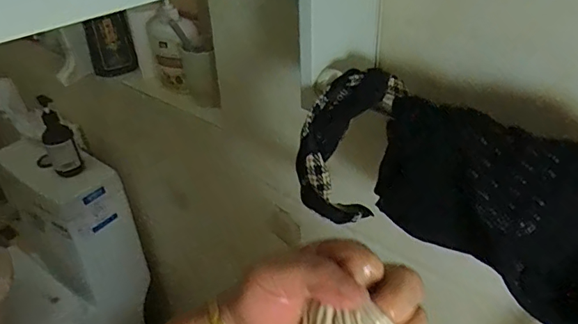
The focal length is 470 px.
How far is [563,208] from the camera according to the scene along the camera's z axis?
0.314m

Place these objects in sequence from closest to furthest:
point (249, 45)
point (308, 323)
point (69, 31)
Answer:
point (308, 323)
point (249, 45)
point (69, 31)

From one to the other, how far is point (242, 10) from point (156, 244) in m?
0.690

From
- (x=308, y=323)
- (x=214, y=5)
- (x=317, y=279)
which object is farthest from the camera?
(x=214, y=5)

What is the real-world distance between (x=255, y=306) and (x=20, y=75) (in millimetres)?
917

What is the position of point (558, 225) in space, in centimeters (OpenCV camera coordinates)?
(18.2, 4.3, 31.7)

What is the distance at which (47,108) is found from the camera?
0.927 m

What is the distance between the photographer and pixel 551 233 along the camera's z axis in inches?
12.60

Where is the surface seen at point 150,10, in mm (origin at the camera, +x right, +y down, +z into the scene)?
(-234, -256, 796)

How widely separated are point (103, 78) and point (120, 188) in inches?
9.66

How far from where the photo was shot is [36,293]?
3.583 feet

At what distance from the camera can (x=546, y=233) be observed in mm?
321

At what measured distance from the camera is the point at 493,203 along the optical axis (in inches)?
13.26

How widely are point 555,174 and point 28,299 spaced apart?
3.727 feet

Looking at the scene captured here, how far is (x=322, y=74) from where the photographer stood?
16.61 inches

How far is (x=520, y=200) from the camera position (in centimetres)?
32.6

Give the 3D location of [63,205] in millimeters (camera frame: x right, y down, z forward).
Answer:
(-473, 91, 985)

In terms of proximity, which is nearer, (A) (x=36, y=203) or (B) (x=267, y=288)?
(B) (x=267, y=288)

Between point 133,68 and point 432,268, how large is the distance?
68.1 cm

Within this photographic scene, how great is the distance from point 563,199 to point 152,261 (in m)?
0.981

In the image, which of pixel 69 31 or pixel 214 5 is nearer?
pixel 214 5

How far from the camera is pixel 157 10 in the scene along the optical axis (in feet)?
2.592
